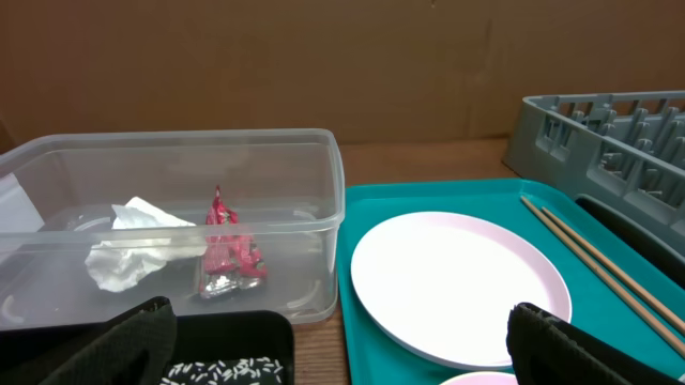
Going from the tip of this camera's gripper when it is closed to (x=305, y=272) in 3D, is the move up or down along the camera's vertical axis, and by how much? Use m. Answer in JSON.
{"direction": "down", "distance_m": 0.026}

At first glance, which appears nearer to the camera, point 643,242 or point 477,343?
point 477,343

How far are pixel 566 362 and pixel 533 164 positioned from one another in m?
0.488

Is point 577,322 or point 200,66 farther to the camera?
point 200,66

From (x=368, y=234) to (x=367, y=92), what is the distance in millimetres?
311

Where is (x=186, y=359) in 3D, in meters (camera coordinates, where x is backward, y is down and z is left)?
(-0.254, 0.123, 0.115)

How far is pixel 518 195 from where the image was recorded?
0.465 m

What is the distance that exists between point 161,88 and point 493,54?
542 millimetres

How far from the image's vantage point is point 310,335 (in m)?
0.281

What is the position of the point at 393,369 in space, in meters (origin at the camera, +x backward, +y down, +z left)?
(-0.254, 0.130, -0.037)

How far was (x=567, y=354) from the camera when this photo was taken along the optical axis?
0.072m

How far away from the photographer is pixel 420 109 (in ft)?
1.990

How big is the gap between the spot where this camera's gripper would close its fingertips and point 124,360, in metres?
0.051

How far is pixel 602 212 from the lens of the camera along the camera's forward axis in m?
0.393

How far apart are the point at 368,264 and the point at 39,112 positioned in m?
0.589

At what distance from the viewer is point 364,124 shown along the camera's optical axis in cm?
60.9

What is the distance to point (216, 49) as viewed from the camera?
524mm

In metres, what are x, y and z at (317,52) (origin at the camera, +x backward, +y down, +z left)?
(-0.540, -0.219, 0.040)

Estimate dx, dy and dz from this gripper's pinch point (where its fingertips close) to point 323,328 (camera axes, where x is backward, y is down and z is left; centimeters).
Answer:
(-19.0, 7.8, 1.5)

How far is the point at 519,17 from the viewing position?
1.794ft

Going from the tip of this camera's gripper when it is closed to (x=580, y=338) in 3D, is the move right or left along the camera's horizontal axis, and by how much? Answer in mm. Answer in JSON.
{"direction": "right", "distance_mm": 50}

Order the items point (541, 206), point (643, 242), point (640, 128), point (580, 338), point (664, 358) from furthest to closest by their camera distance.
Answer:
1. point (640, 128)
2. point (541, 206)
3. point (643, 242)
4. point (664, 358)
5. point (580, 338)

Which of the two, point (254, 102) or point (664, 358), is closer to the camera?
point (664, 358)

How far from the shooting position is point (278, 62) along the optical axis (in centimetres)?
54.2

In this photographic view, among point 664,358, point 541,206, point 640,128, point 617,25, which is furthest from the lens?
point 617,25

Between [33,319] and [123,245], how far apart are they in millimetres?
131

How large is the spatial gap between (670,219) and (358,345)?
0.320 meters
